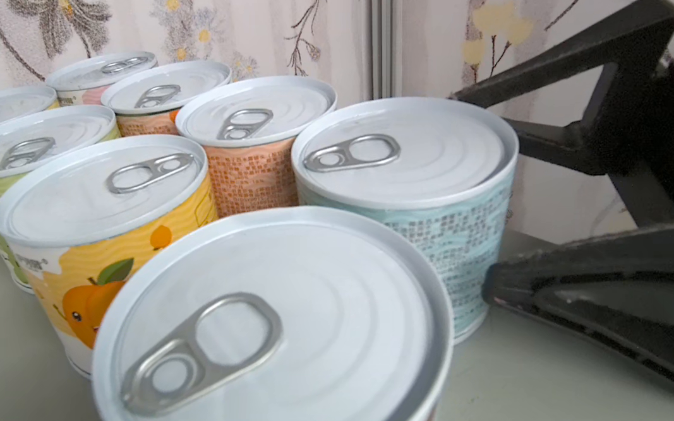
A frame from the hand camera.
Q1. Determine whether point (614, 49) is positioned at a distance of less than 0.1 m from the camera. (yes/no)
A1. No

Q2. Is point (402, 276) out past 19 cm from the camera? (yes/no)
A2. No

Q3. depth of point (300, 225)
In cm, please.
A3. 11.6 cm

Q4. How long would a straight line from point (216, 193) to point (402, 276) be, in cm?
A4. 10.1 cm

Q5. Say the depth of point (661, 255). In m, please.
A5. 0.113 m

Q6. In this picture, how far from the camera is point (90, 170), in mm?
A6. 156 mm

